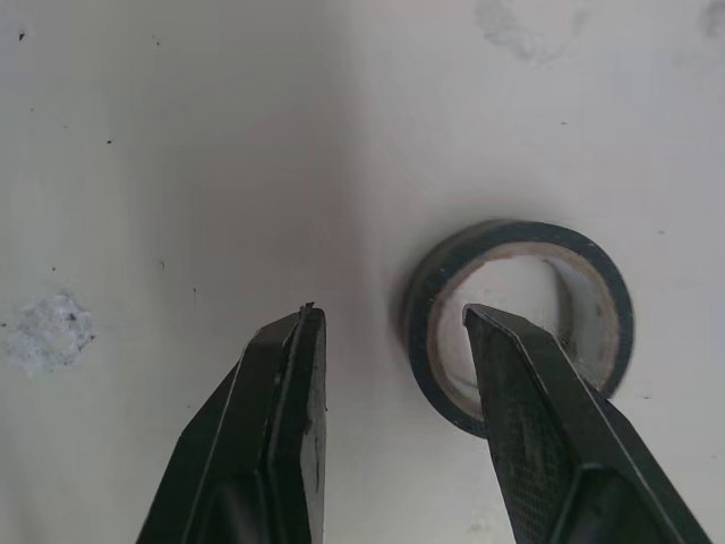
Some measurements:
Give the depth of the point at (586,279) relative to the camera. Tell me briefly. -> Roughly 10.0 cm.
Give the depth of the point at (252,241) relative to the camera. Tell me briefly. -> Roughly 10.7 cm.
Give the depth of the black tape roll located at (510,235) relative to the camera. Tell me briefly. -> Roughly 10.1 cm.
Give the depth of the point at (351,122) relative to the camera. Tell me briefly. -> Roughly 10.3 cm.
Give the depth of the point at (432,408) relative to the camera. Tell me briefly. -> Roughly 11.2 cm.
